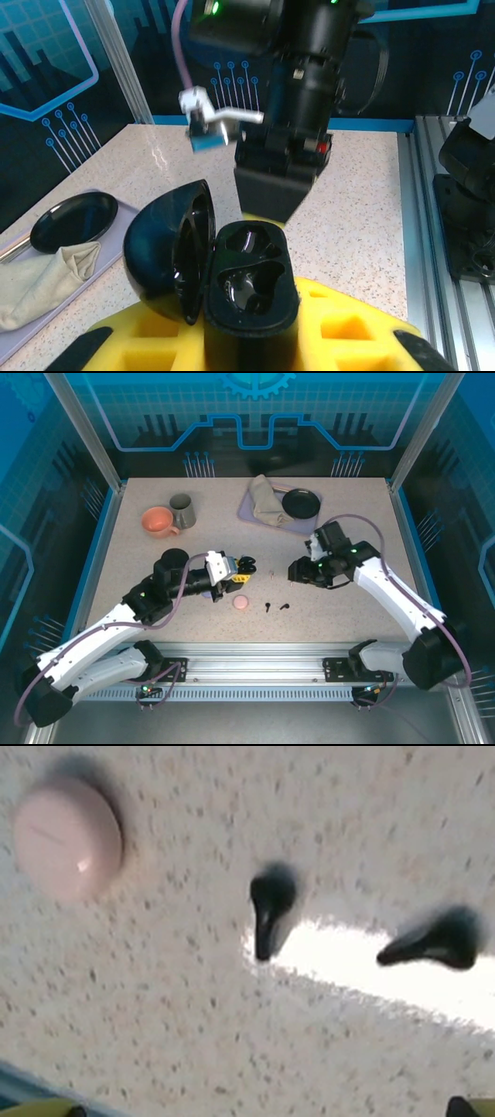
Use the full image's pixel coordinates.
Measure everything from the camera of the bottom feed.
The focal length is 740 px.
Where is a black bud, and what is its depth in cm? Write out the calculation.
Location: (269, 903)
Endpoints: (273, 863), (273, 956)
Apparent span = 956 - 863 = 93 px
Physical span ≈ 3.3 cm
Depth = focal length × physical span / apparent span = 740 × 3.3 / 93 = 26.3 cm
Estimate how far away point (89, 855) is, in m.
0.274
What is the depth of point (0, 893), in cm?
33.3
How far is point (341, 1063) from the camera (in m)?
0.258
